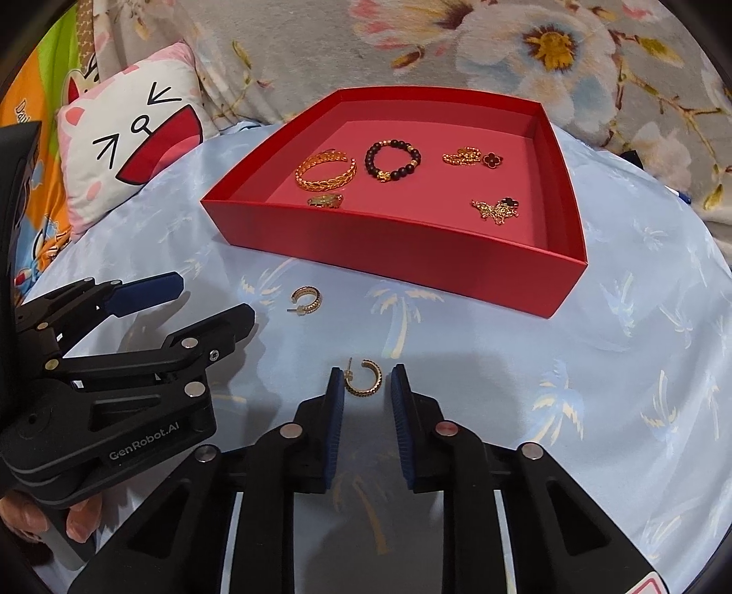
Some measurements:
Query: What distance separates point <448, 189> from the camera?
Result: 8.1 in
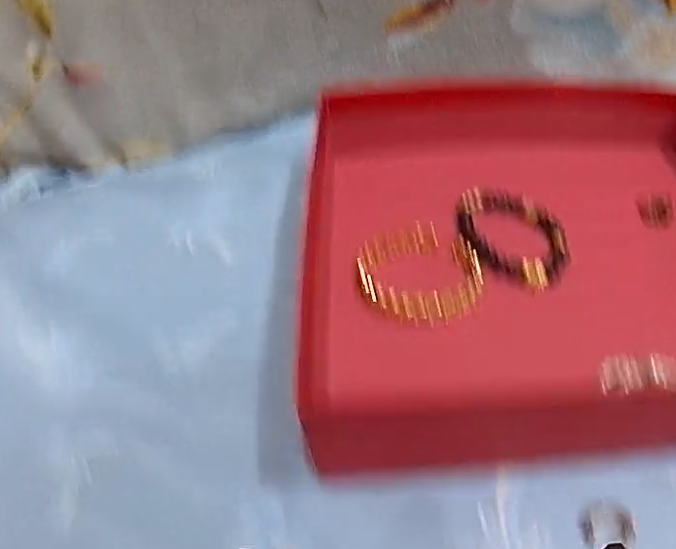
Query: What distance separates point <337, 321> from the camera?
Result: 10.7 in
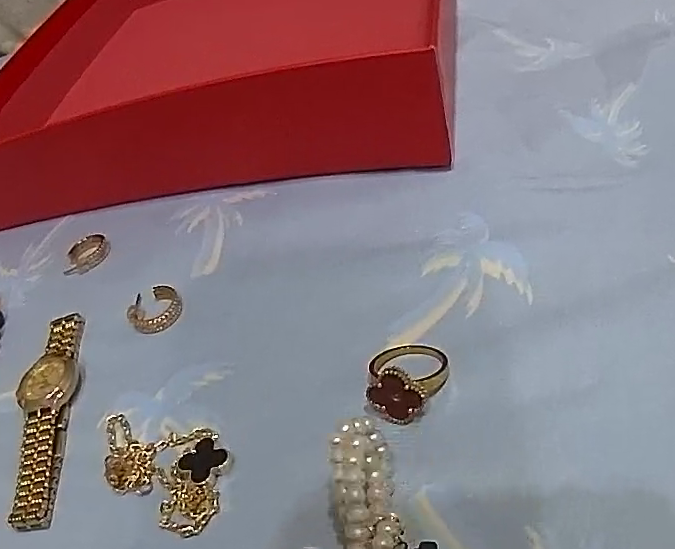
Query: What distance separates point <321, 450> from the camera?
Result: 5.7 in
